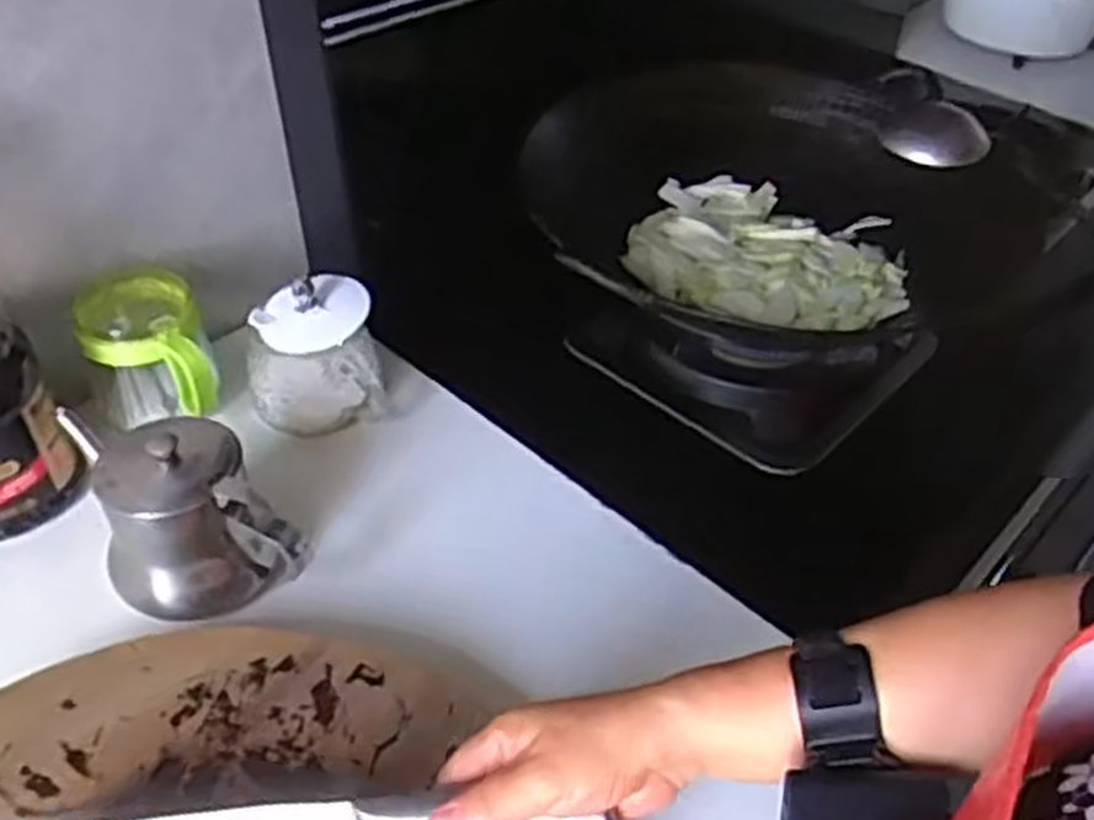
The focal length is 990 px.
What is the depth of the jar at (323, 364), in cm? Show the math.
Edges: (317, 274), (317, 435)
True size: about 12.2 cm
Size in the image = 435 - 274 = 161 px
Distance from the camera = focal length * true size / size in the image = 990 * 12.2 / 161 = 75.0 cm
